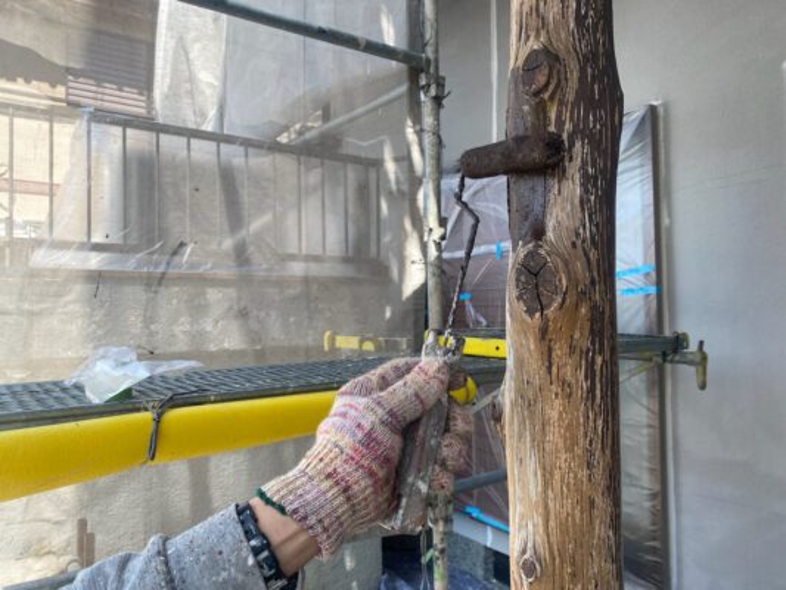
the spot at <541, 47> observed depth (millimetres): 630
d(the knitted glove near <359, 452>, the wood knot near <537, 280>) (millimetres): 238
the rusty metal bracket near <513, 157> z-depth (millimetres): 621
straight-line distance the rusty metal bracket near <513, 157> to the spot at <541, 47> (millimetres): 116
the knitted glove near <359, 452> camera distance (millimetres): 588
